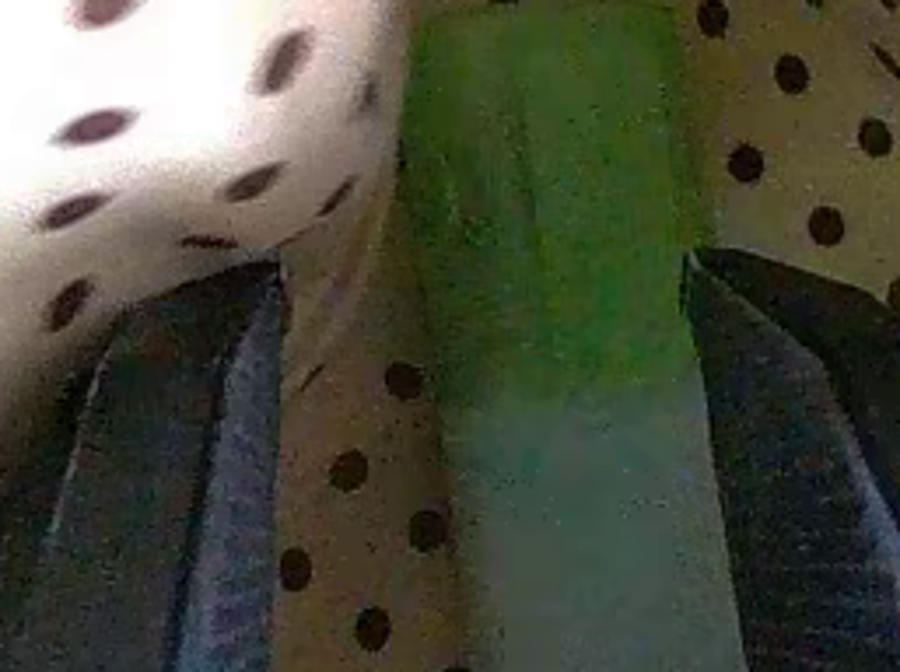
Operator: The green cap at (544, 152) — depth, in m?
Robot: 0.119 meters
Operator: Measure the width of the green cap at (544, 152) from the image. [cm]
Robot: 2.4 centimeters
